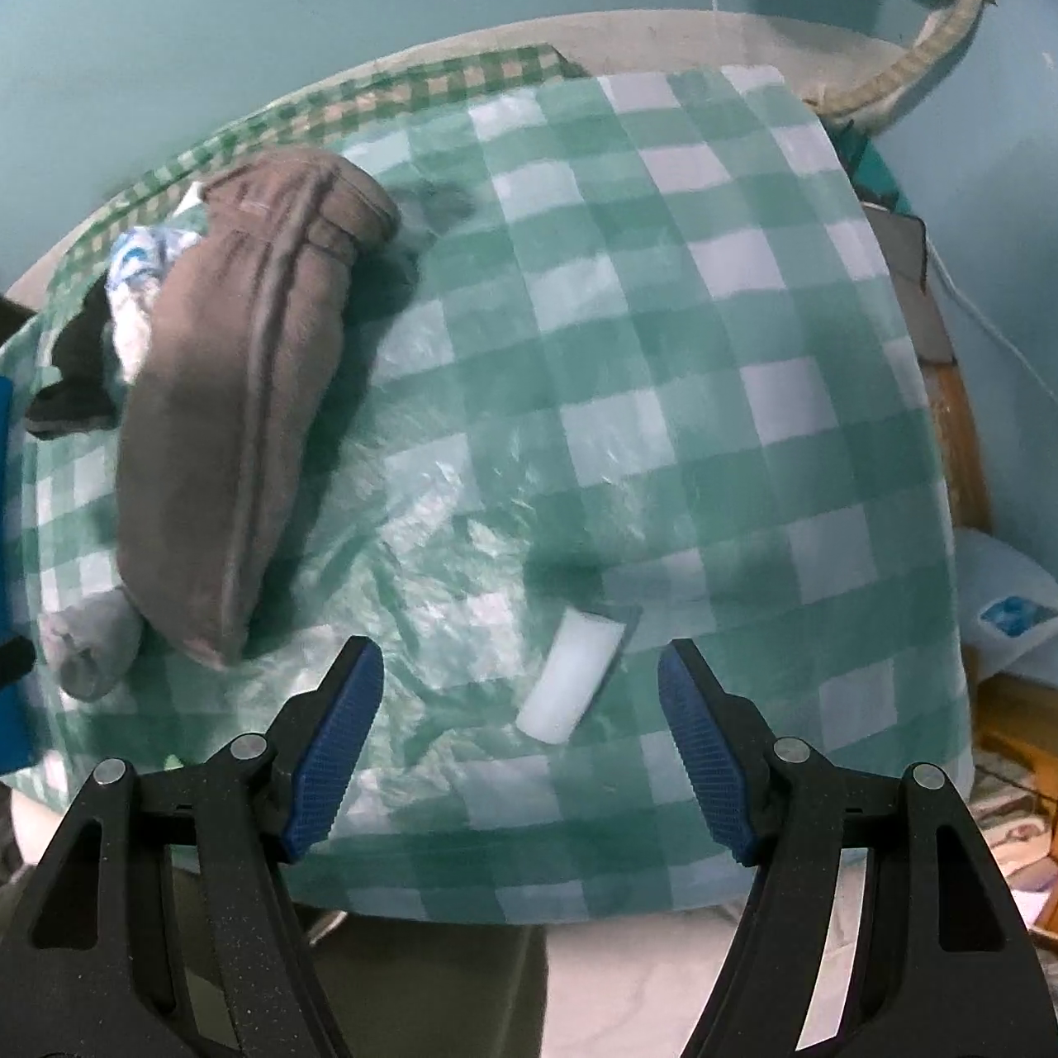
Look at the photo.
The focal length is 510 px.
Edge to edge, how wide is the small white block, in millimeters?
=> 19
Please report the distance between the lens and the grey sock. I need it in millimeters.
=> 166
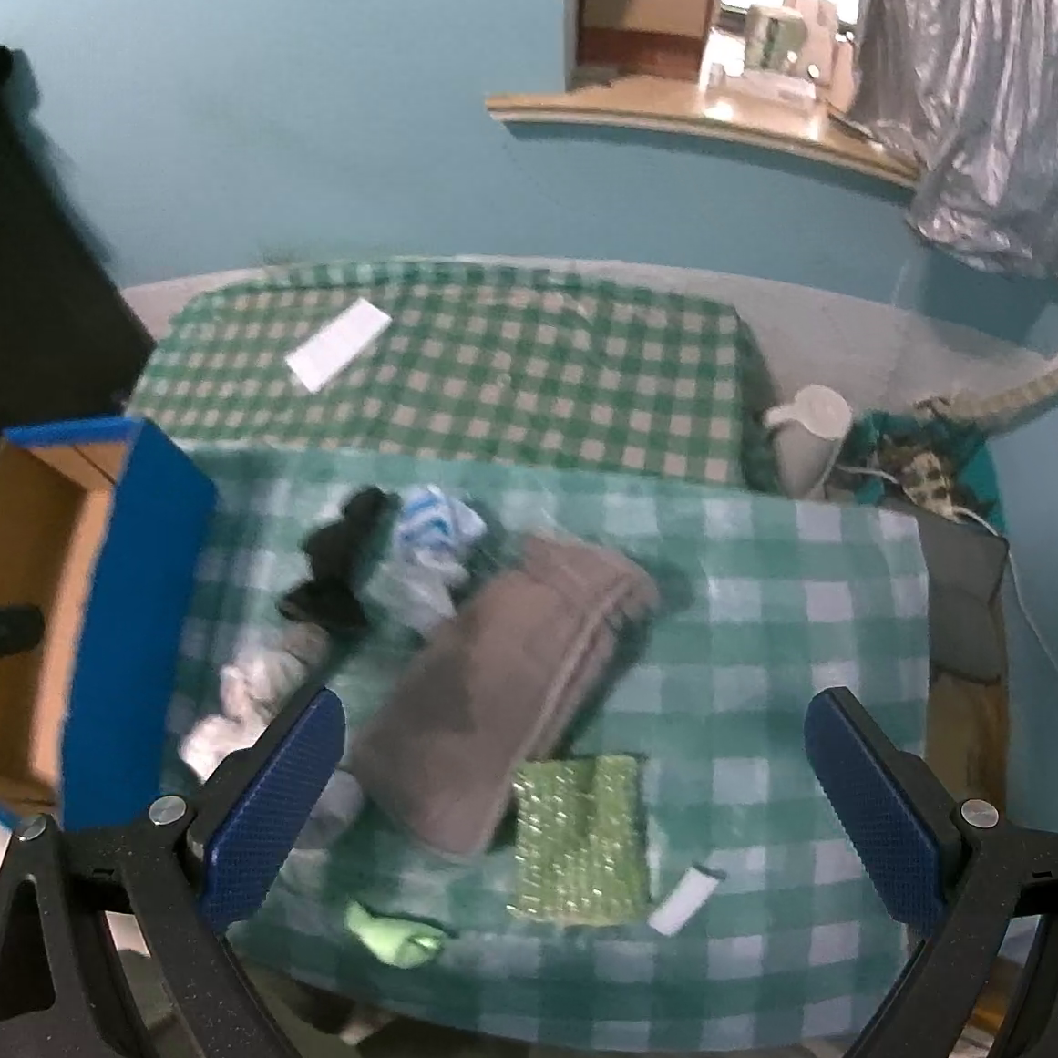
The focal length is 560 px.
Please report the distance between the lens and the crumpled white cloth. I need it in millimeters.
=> 302
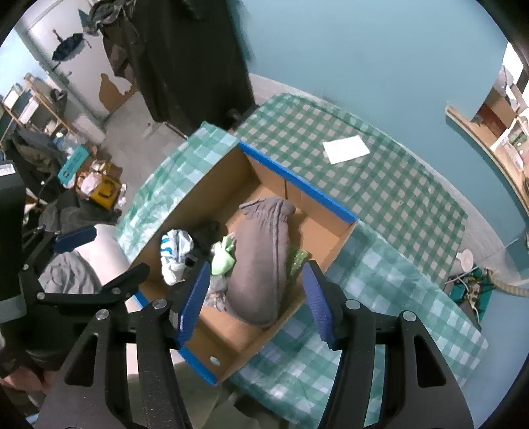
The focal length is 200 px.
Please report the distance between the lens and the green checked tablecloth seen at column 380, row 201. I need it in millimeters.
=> 680
